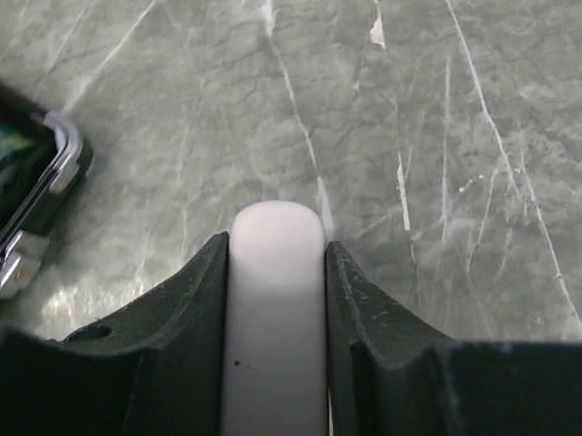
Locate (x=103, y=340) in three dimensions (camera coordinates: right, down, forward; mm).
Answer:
(-29, 19, 74)

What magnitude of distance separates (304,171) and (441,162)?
7.0 centimetres

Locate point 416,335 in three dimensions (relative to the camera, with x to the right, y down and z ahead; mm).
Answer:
(20, 19, 77)

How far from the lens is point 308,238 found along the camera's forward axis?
0.434 ft

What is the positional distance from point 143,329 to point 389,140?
0.182 m

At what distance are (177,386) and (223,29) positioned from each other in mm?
200

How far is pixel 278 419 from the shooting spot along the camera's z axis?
11.9 centimetres

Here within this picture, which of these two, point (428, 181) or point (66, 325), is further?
point (428, 181)

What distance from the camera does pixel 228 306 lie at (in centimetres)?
12.9

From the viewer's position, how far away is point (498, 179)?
9.32 inches

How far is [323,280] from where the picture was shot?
13.1 cm

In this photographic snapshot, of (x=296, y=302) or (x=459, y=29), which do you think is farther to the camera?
(x=459, y=29)

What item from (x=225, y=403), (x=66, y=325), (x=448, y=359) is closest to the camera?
(x=448, y=359)

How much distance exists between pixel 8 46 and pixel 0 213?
10.1 cm

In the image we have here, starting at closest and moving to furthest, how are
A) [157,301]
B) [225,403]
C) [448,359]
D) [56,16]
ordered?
[448,359], [157,301], [225,403], [56,16]

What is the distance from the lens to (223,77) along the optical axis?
235 mm

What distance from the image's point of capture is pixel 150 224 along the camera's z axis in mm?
221

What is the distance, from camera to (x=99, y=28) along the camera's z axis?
0.234 meters

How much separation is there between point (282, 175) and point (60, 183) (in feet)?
0.319

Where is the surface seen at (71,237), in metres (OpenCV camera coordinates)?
(-0.101, 0.009, 0.218)

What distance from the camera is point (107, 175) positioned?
223 mm

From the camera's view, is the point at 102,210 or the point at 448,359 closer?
the point at 448,359

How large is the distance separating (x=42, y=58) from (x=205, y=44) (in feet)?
0.263
